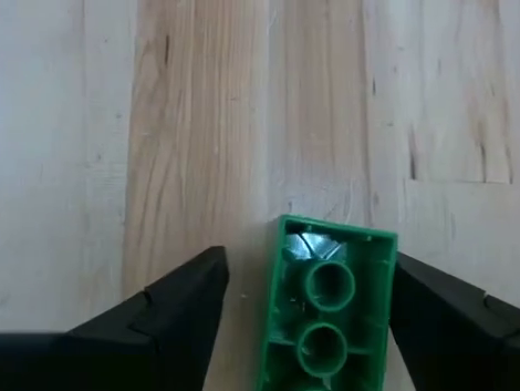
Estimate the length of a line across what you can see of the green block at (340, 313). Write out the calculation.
True size ~ 3.0 cm
Edges: (268, 306), (388, 319)
Size in the image = sqrt((388 - 268)**2 + (319 - 306)**2) = 121 px
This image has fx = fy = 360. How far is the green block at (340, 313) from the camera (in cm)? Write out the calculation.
Distance from the camera = focal length * true size / size in the image = 360 * 3.0 / 121 = 8.9 cm
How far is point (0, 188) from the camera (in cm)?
9.2
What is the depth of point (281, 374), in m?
0.091
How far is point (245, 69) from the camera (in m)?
0.103
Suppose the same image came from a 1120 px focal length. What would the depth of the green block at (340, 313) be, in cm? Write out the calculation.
Distance from the camera = focal length * true size / size in the image = 1120 * 3.0 / 121 = 27.8 cm
